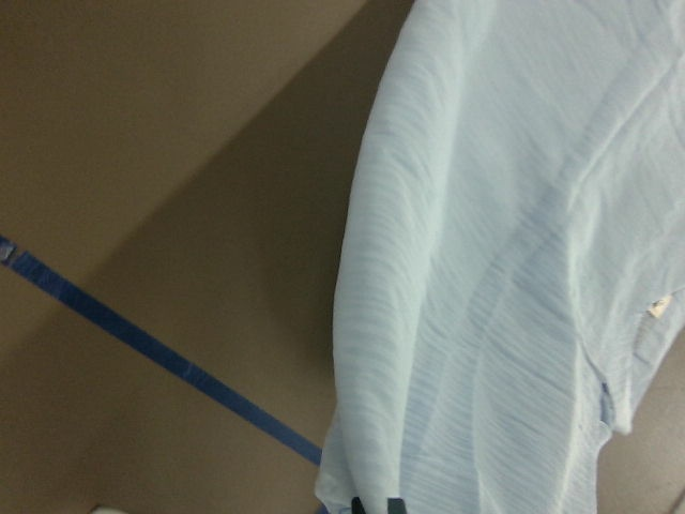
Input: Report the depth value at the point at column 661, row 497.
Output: 469 mm
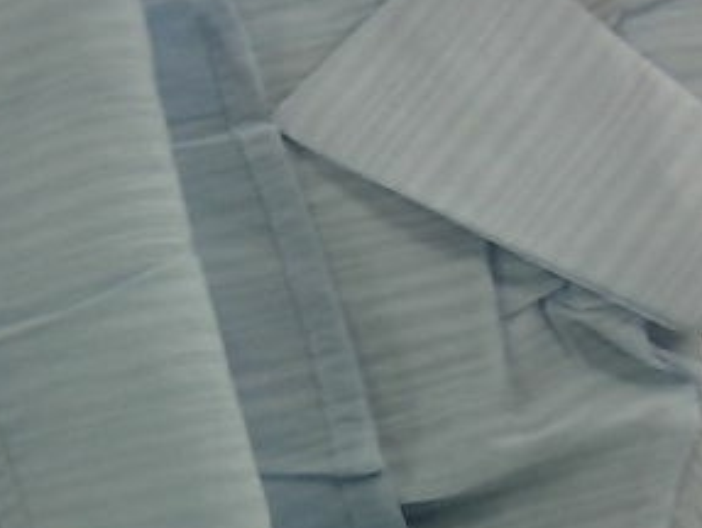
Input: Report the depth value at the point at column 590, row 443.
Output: 225 mm
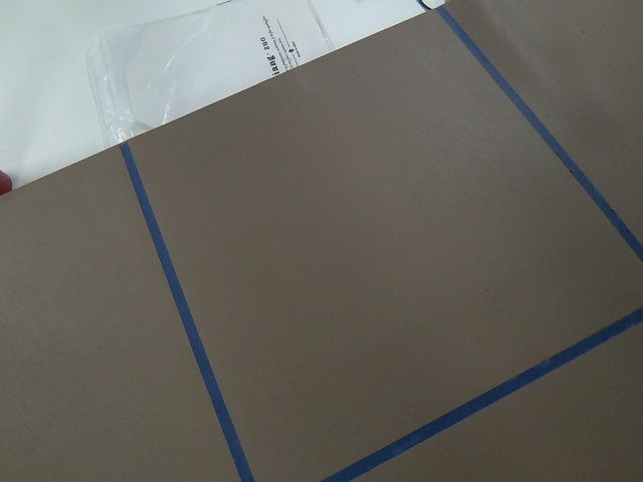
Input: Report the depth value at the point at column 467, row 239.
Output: 442 mm
